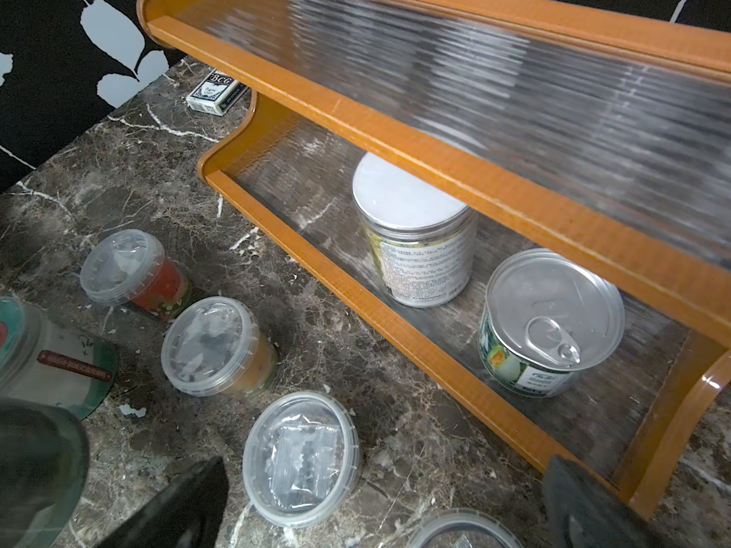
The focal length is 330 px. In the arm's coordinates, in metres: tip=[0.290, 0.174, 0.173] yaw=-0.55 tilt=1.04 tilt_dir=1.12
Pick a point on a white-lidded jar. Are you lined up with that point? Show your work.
White-lidded jar: pixel (301, 465)
Going straight down, the gripper lands at: (420, 494)
Offset right in the picture ≈ -0.066 m
Offset up in the picture ≈ 0.011 m
Picture right, in the arm's axes = (cos(yaw), sin(yaw)) = (cos(-0.55), sin(-0.55)) = (0.853, -0.523)
Picture up, in the arm's axes = (-sin(yaw), cos(yaw)) = (0.523, 0.853)
Move = offset right × picture right + offset up × picture up = -0.066 × (0.853, -0.523) + 0.011 × (0.523, 0.853) = (-0.051, 0.044) m
New position = tip + move = (0.290, 0.174) + (-0.051, 0.044) = (0.239, 0.218) m
Length of the move = √((-0.051)² + 0.044²) = 0.067 m
Lined up (within 0.02 m)? 0.067 ≥ 0.02, so no
